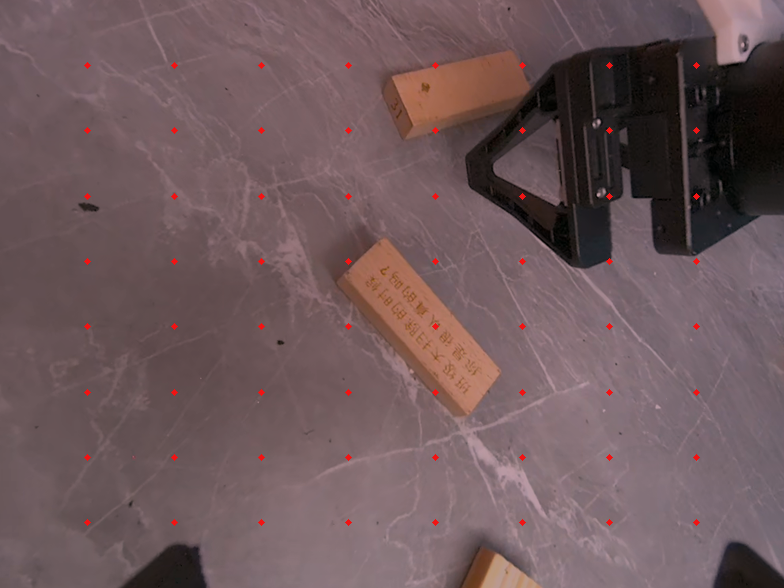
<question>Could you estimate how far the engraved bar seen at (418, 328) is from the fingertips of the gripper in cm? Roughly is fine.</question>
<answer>13 cm</answer>
